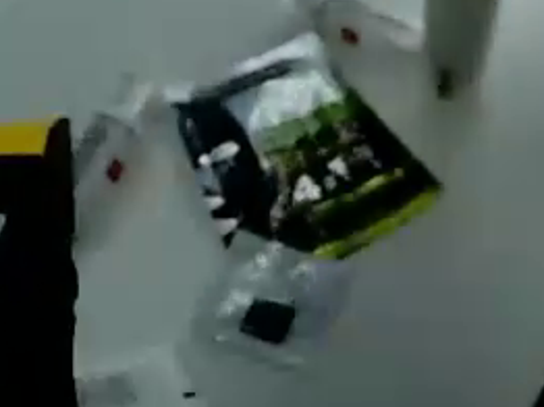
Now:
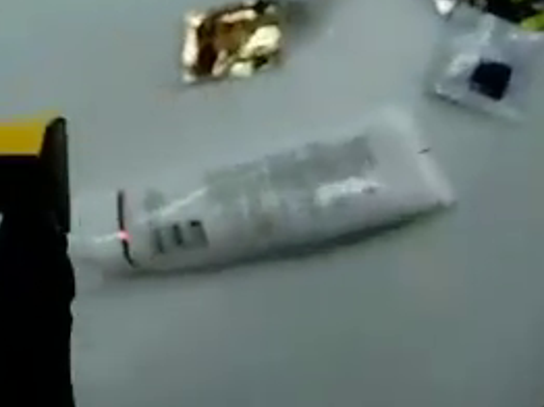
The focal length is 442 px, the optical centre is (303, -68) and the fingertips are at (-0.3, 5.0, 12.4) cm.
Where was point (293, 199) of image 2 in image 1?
out of view
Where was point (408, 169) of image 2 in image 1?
out of view
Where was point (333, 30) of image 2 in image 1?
[104, 254]
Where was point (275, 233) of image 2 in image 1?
out of view
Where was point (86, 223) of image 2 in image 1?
out of view
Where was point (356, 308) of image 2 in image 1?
out of view
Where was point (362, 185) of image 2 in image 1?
out of view
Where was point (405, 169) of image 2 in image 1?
out of view
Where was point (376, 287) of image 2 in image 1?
out of view
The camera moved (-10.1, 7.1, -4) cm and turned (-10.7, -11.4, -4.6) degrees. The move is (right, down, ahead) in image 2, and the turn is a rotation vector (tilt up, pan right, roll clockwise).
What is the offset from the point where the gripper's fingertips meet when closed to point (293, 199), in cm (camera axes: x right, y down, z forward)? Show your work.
Match in image 1: out of view, so can't triangulate
Depth ≈ 17.3 cm
Right of the camera ≈ -0.4 cm
Down from the camera ≈ 12.0 cm
From the fingertips = (right, down, depth) - fingertips = (-0.4, 12.0, 17.3) - (-0.3, 5.0, 12.4) = (-0.1, 7.0, 4.9) cm
If I closed now, would that point be between the fingertips? no
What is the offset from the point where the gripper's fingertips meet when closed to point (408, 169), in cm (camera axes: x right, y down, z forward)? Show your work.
Match in image 1: out of view, so can't triangulate
Depth ≈ 18.3 cm
Right of the camera ≈ 5.0 cm
Down from the camera ≈ 11.1 cm
From the fingertips = (right, down, depth) - fingertips = (5.0, 11.1, 18.3) - (-0.3, 5.0, 12.4) = (5.3, 6.1, 5.9) cm
If I closed now, would that point be between the fingertips? no
